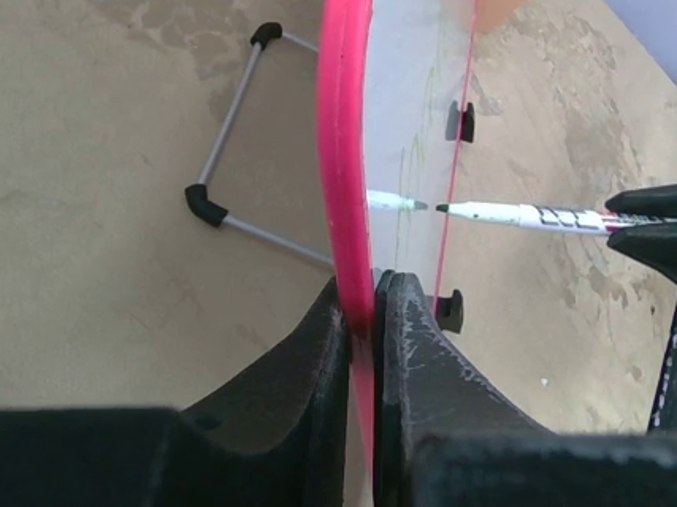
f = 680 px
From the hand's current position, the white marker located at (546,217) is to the right.
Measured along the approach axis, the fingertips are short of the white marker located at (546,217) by 9.4 cm.
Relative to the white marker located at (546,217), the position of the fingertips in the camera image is lower.
